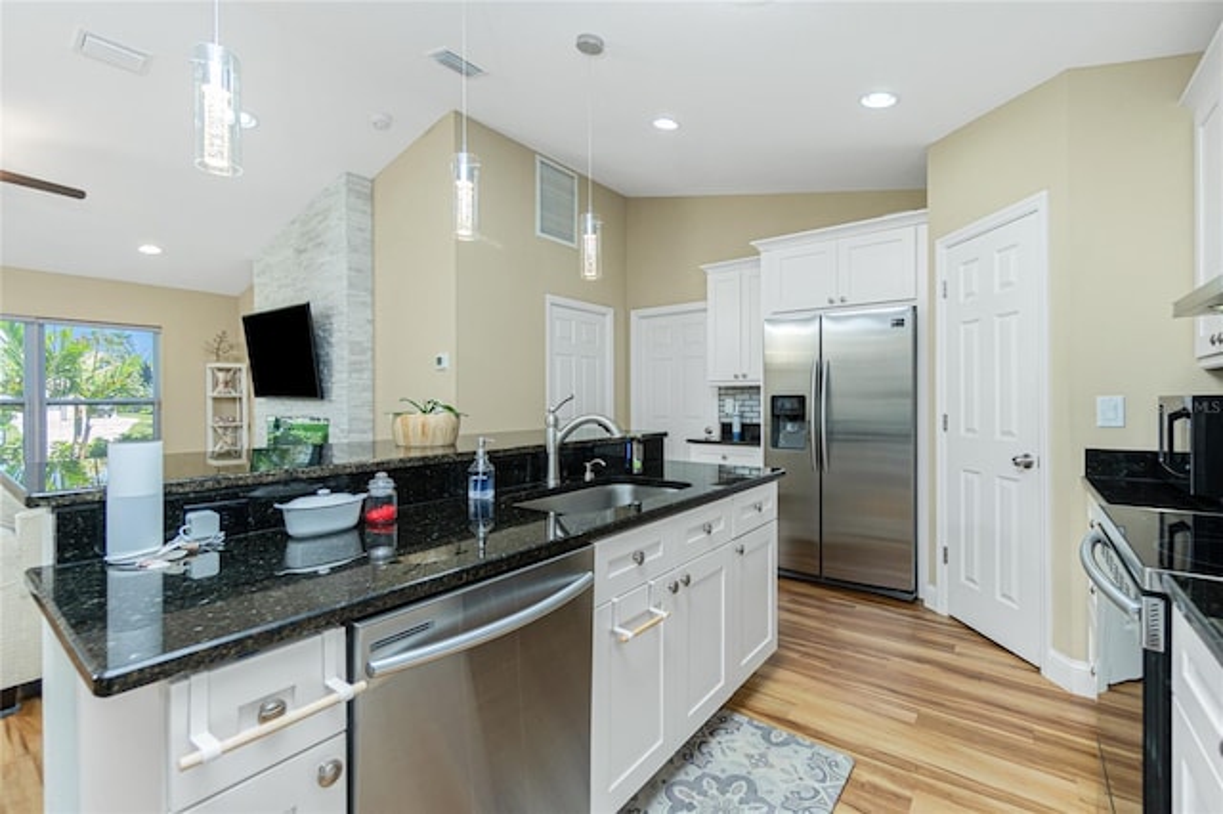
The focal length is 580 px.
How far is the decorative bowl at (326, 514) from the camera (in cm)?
145.3
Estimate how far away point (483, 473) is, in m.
1.871
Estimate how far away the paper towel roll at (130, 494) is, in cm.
121.1
